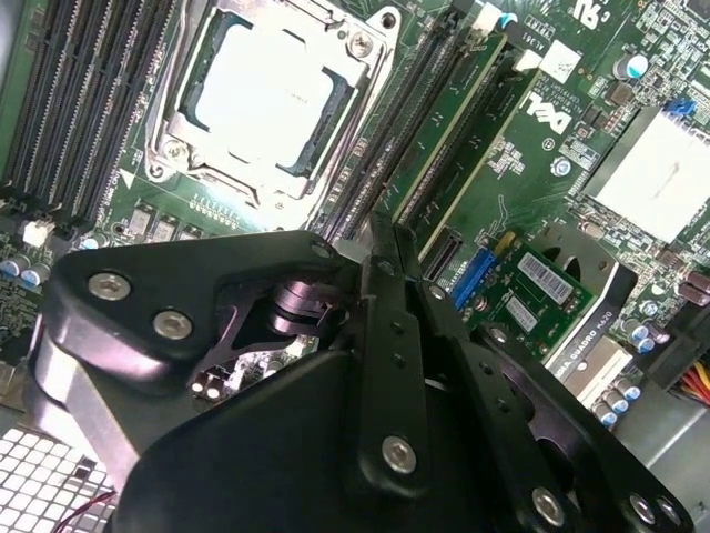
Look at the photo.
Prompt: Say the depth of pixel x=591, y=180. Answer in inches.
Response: Pixel x=591, y=180 sits about 7.4 in away.

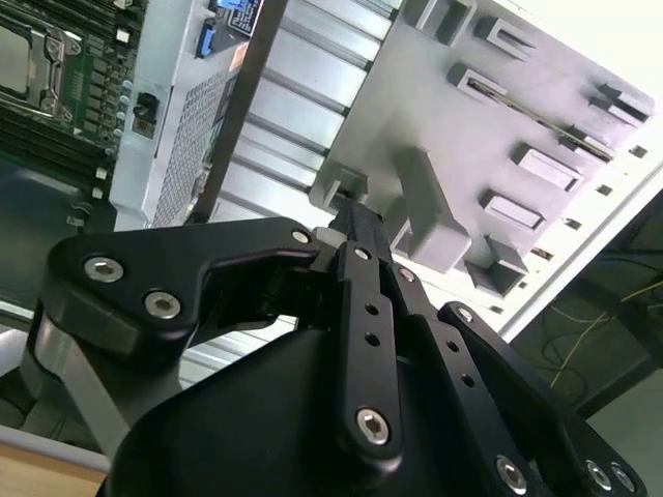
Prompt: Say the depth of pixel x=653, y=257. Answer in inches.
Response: Pixel x=653, y=257 sits about 50.8 in away.

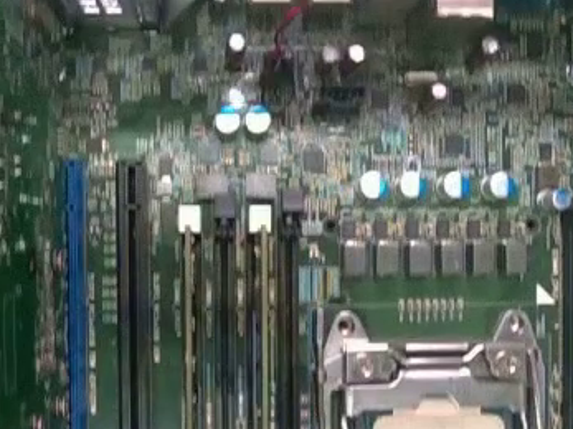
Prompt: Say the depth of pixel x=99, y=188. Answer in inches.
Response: Pixel x=99, y=188 sits about 8.1 in away.

